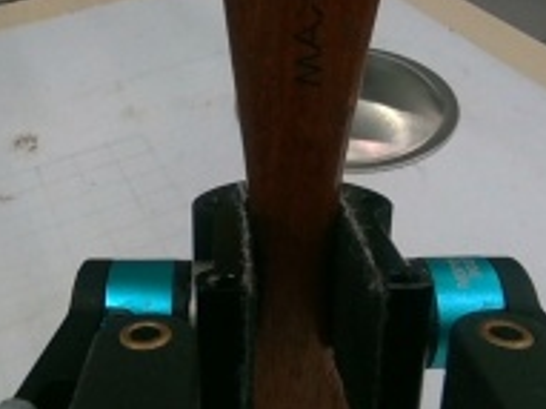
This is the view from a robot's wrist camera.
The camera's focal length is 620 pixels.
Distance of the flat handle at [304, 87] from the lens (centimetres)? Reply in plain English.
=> Its depth is about 7.4 cm.
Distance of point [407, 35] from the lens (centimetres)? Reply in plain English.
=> Its depth is about 50.3 cm.
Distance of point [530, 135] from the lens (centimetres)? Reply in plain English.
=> Its depth is about 40.5 cm.
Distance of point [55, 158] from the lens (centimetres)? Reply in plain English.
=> Its depth is about 39.2 cm.
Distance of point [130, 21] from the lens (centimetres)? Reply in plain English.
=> Its depth is about 53.1 cm.
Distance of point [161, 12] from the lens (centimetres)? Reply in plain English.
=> Its depth is about 54.3 cm.
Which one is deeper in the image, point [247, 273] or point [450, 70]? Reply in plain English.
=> I think point [450, 70].
